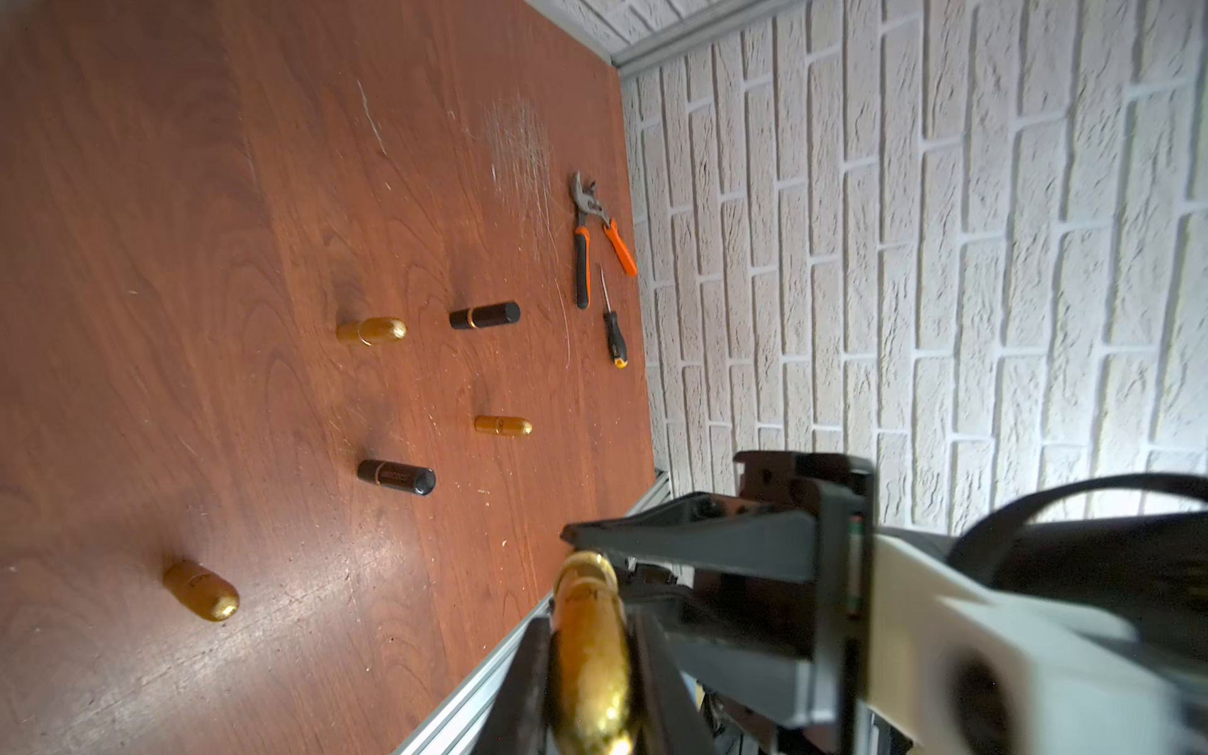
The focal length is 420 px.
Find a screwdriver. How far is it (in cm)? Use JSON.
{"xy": [618, 352], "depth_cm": 70.0}
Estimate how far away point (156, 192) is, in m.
0.255
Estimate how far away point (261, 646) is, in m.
0.304
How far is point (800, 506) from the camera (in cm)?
15.6
